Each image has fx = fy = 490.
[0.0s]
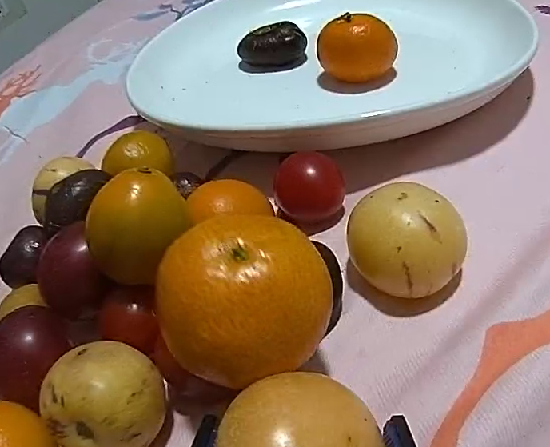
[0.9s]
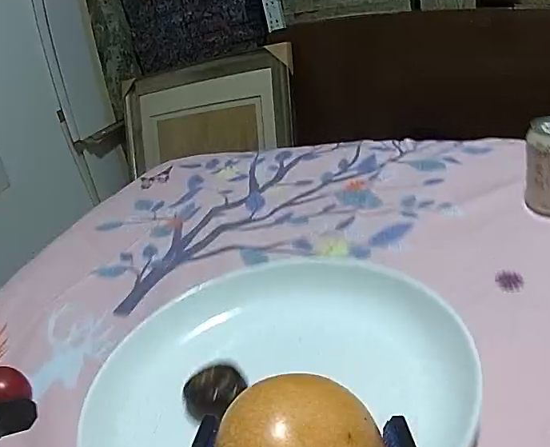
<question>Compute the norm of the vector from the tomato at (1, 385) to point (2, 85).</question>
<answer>Measured in 3D, the distance from the tomato at (1, 385) to point (2, 85) is 1451 millimeters.</answer>
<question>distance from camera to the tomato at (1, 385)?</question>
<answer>From the viewpoint of this photo, the tomato at (1, 385) is 214 millimeters away.</answer>
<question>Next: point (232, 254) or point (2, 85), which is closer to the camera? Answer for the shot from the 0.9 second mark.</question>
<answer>Between point (232, 254) and point (2, 85), the lens is nearest to point (232, 254).</answer>
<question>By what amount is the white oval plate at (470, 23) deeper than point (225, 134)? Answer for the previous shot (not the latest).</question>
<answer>Subtracting the depth of point (225, 134) from that of the white oval plate at (470, 23) gives 88 millimeters.</answer>
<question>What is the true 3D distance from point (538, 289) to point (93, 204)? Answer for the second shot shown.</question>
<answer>In the real scene, point (538, 289) and point (93, 204) are separated by 1607 millimeters, point to point.</answer>
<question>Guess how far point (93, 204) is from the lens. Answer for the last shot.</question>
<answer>The estimated depth of point (93, 204) from the camera is 1702 millimeters.</answer>
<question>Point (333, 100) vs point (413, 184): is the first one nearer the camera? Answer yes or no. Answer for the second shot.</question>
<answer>No</answer>
